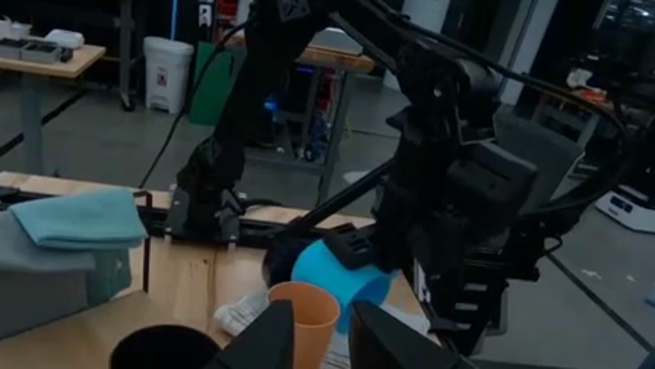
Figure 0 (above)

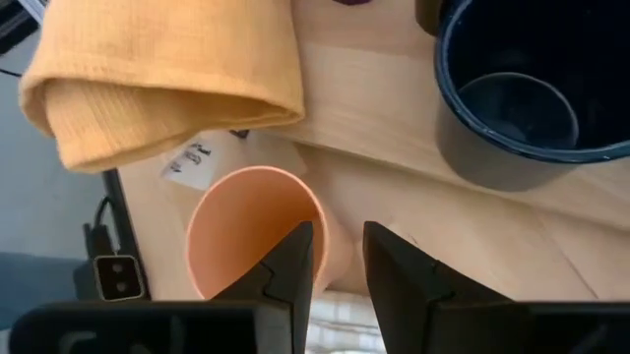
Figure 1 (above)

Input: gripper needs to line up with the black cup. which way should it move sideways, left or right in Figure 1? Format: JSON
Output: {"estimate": "right"}
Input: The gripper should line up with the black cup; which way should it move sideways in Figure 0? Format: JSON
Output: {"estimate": "left"}
